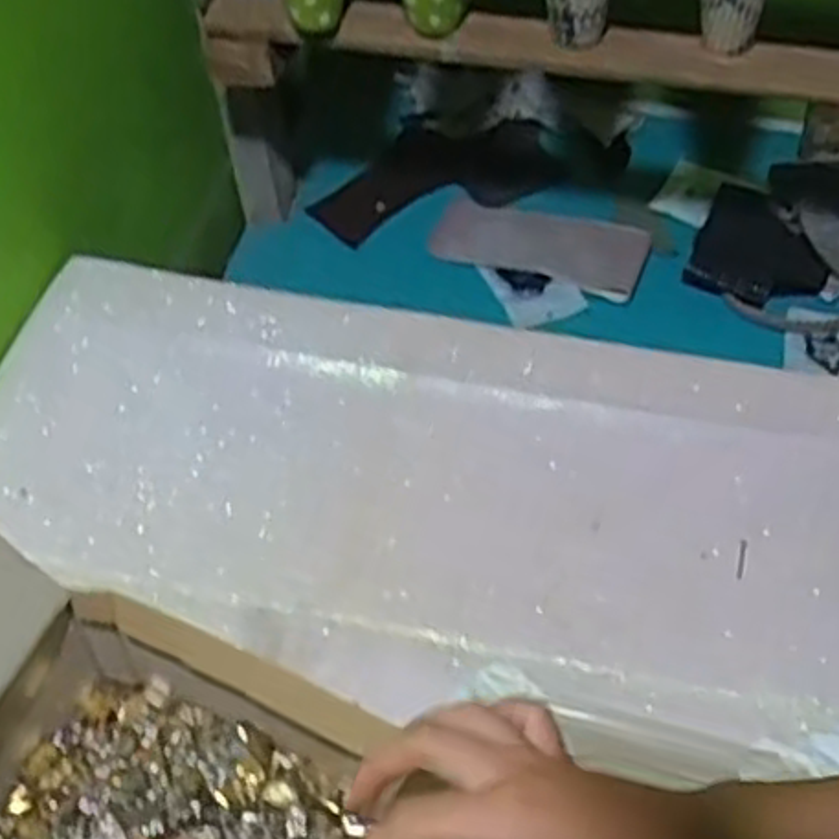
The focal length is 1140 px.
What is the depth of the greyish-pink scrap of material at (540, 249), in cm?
102.1
